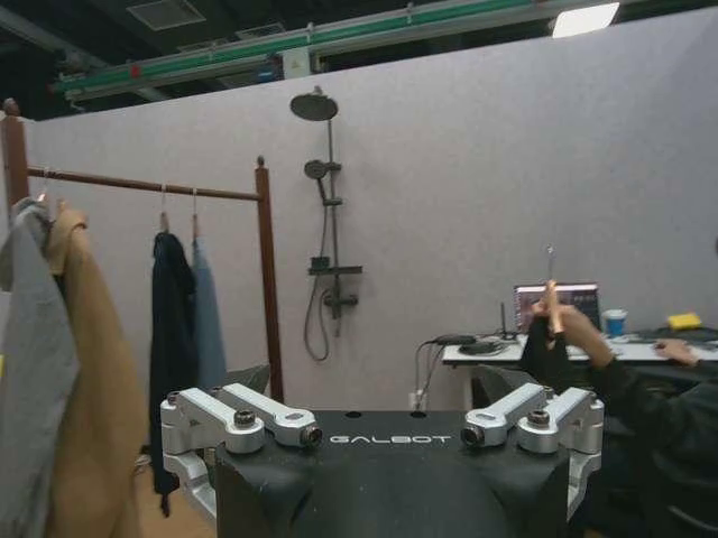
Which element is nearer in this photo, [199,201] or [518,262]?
[518,262]

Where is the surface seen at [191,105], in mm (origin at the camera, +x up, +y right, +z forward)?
(976, -962, 2574)

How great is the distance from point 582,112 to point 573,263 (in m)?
0.716

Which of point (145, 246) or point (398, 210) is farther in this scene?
point (145, 246)

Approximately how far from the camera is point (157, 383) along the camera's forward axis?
103.1 centimetres

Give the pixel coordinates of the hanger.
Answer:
(552, 305)

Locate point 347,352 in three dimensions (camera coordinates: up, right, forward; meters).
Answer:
(-0.443, -0.039, 2.391)

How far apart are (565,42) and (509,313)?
1310 millimetres

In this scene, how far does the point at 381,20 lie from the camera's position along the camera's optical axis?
380.2 centimetres

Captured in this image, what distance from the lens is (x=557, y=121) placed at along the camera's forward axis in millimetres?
2085

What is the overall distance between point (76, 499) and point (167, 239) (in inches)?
24.10

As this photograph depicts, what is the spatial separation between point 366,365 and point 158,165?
1.732 metres

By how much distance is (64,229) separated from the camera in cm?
92.7

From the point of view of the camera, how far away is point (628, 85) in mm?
2003

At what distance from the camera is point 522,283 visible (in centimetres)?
214.7

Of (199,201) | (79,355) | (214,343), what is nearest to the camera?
(79,355)

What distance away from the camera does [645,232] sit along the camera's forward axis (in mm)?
2006

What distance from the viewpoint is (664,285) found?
1993 millimetres
